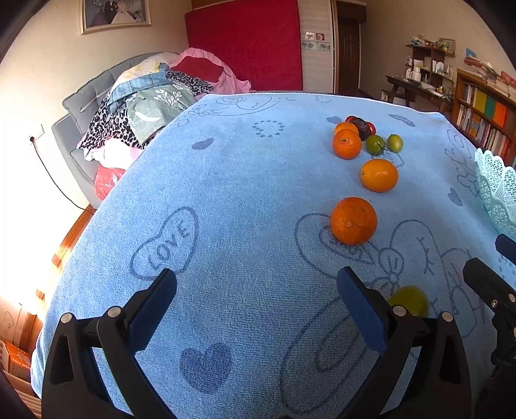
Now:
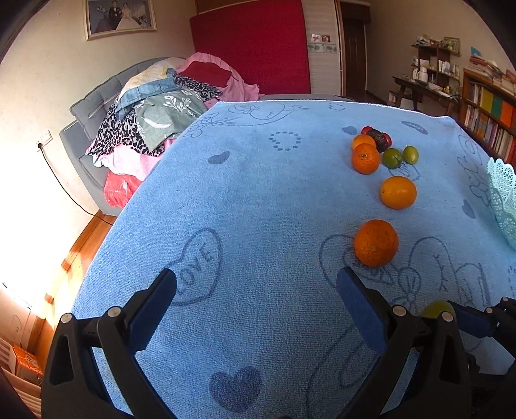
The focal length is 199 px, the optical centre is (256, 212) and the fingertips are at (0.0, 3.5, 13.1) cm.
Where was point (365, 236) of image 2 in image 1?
[340, 212]
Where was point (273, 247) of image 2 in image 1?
[249, 224]
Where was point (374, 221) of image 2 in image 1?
[352, 198]
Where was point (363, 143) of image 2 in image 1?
[344, 129]
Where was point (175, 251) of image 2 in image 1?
[154, 229]
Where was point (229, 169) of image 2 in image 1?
[211, 153]
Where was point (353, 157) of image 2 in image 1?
[333, 142]
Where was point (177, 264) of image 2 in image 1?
[155, 240]
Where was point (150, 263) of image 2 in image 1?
[130, 241]
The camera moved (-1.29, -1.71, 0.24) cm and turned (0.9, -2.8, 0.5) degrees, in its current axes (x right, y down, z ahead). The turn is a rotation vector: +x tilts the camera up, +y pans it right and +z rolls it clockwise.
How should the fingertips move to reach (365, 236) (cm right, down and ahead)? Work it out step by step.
In image 1: (340, 212)
Lens distortion: too large to triangulate
Depth ~ 13.5 cm
Right of the camera ~ 8.3 cm
Down from the camera ~ 1.8 cm
From the fingertips = (right, down, depth) - fingertips = (8.3, 1.8, 13.5) - (0.0, 3.5, 13.1) = (8.3, -1.7, 0.4) cm
Is that point where the fingertips would close? no
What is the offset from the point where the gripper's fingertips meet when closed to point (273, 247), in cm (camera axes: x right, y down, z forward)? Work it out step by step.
In image 1: (249, 224)
Lens distortion: small
Without the rotation = (249, 224) rotated by (-0.9, 2.8, -0.5) degrees = (259, 227)
Parallax in y = 227 - 247 = -20 px
Pixels from centre = 227 - 212 = 15 px
Depth = (focal length * move down - pixels from centre * move ahead) / parallax = (199 * (-1.71) - 15 * 0.24) / (-20) = (-340.29 - 3.6) / (-20) = -343.89 / (-20) = 17.2 cm
Right of the camera = (x - centre x) * depth / focal length = (273 - 256) * 17.2 / 199 = 1.5 cm
Down from the camera = (y - centre y) * depth / focal length = (247 - 212) * 17.2 / 199 = 3.0 cm
From the fingertips = (right, down, depth) - fingertips = (1.5, 3.0, 17.2) - (0.0, 3.5, 13.1) = (1.5, -0.5, 4.1) cm
Is that point where the fingertips would close? no
